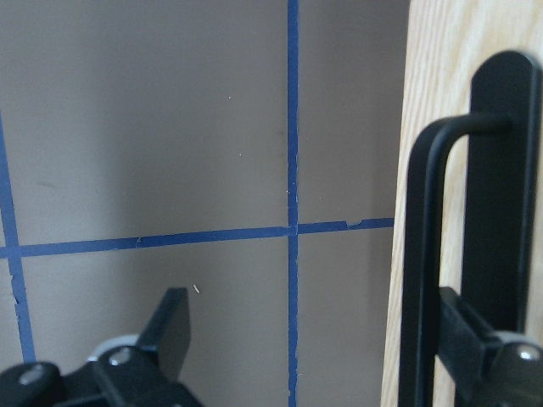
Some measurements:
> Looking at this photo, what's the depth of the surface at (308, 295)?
39.8 centimeters
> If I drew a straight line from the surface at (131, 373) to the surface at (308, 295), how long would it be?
31.6 centimeters
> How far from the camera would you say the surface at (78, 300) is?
35.1 centimeters
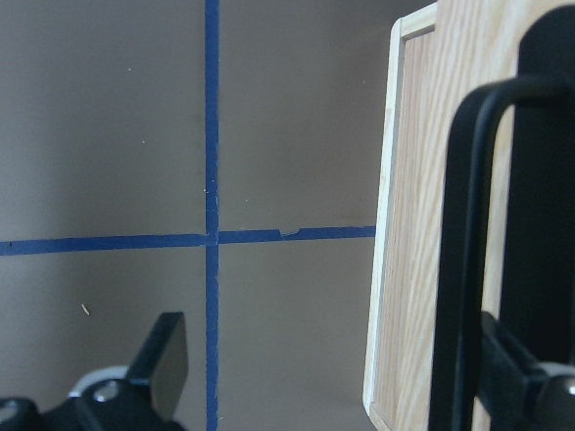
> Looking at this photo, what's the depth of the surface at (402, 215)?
35.6 centimeters
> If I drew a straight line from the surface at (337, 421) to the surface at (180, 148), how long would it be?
28.1 centimeters
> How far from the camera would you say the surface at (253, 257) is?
36.8 centimeters
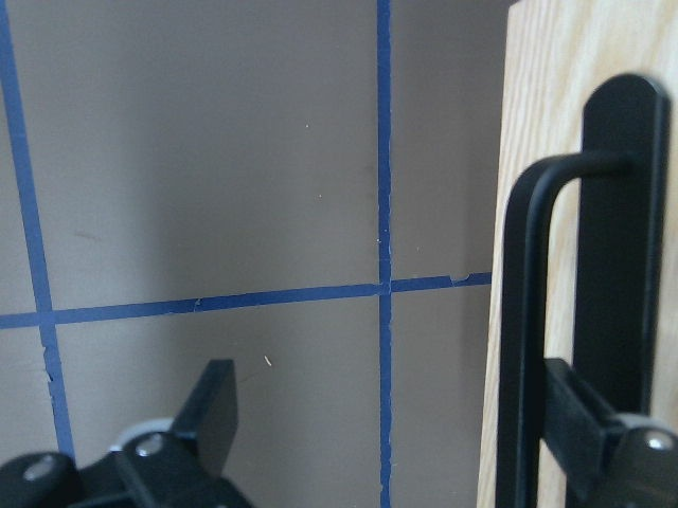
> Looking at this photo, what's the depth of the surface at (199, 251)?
35.3 centimeters
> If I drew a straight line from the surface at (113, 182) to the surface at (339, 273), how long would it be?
16.9 centimeters
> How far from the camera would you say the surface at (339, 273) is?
37.7 centimeters
